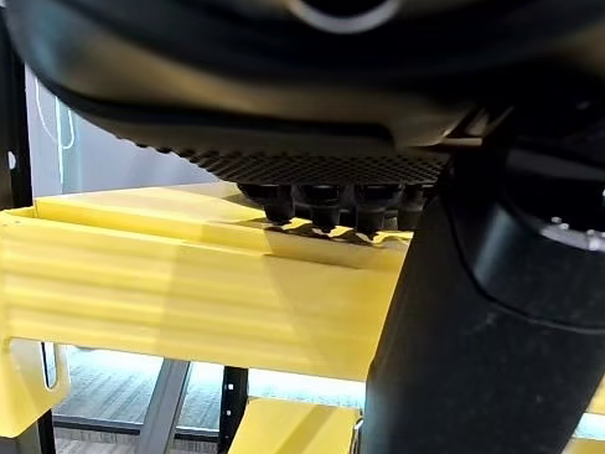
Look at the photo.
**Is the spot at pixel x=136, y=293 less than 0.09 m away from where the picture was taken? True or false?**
False

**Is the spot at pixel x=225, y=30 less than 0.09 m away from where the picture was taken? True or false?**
True

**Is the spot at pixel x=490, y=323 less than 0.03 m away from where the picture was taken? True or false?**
False

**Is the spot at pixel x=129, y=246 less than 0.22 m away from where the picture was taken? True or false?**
True

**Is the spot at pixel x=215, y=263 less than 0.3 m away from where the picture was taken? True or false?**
True

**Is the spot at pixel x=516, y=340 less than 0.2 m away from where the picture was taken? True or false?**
True

